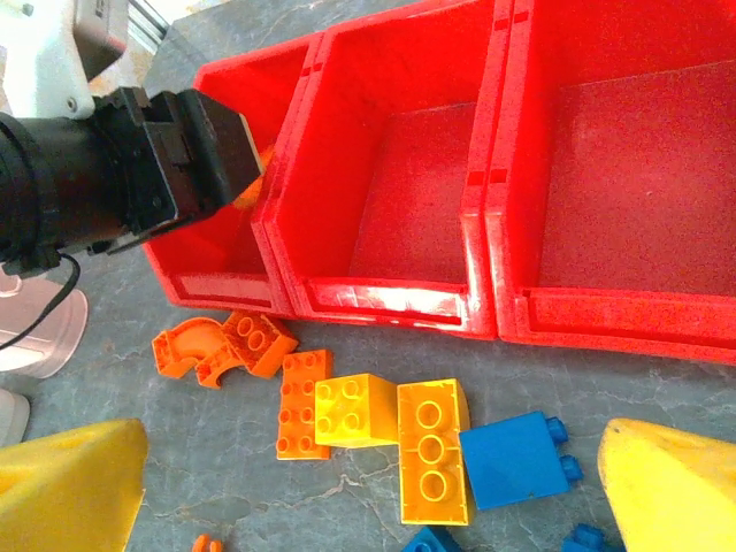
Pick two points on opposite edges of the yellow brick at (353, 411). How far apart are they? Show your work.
True span ≈ 4.3 cm
Opposite edges: (315, 412), (396, 410)
Span in the image = √((396 − 315)² + (412 − 410)²) = 81 px
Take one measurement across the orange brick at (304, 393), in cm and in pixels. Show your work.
True span ≈ 6.3 cm
Opposite edges: (304, 352), (304, 459)
Span in the image = 459 − 352 = 107 px
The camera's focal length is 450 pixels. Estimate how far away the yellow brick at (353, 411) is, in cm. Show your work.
Distance = focal length × true span / span in the image = 450 × 4.3 / 81 = 23.9 cm
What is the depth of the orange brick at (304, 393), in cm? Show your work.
Distance = focal length × true span / span in the image = 450 × 6.3 / 107 = 26.5 cm
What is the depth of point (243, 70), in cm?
32.2
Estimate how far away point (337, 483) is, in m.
0.25
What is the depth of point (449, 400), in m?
0.22
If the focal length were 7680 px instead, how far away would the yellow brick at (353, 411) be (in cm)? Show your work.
Distance = focal length × true span / span in the image = 7680 × 4.3 / 81 = 407.7 cm
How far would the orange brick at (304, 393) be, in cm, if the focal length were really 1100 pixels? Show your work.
Distance = focal length × true span / span in the image = 1100 × 6.3 / 107 = 64.8 cm
